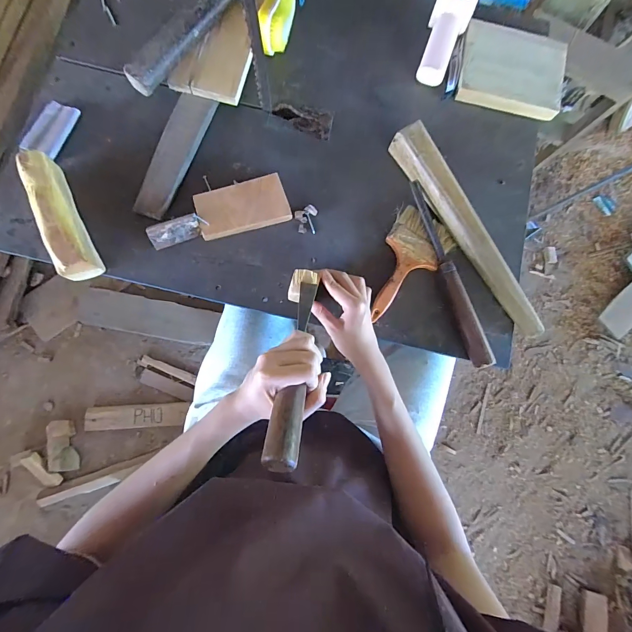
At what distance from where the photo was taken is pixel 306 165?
0.526 meters

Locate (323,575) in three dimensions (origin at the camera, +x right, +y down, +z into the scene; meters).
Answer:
(0.005, 0.194, 0.248)

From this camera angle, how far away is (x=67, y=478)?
1062 mm

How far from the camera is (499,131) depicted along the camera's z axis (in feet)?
1.841

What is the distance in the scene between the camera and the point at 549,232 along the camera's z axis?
143.9 centimetres

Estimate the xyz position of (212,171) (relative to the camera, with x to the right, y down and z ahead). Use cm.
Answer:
(-15.8, -22.0, 50.6)

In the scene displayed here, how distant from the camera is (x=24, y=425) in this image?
43.15 inches

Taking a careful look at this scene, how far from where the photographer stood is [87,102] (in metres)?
0.510

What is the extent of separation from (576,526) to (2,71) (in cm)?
247.1

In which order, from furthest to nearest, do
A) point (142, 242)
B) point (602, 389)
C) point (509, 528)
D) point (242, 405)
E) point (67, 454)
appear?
point (602, 389) > point (509, 528) > point (67, 454) > point (142, 242) > point (242, 405)

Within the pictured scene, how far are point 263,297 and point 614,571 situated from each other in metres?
1.642

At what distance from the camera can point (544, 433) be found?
126.8 cm

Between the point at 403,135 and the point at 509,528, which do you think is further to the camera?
the point at 509,528

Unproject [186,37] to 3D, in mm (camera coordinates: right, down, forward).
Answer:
(-187, -403, 480)

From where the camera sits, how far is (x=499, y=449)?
123.8cm

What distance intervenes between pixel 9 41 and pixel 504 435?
212.9 centimetres

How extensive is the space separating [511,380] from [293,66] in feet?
4.192

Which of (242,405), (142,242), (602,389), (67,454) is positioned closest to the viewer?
(242,405)

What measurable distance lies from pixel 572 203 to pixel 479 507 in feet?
4.284

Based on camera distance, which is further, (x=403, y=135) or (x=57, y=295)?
(x=57, y=295)

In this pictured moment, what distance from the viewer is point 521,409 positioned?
127.6 centimetres

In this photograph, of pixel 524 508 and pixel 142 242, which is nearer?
pixel 142 242

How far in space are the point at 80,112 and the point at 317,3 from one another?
437 millimetres
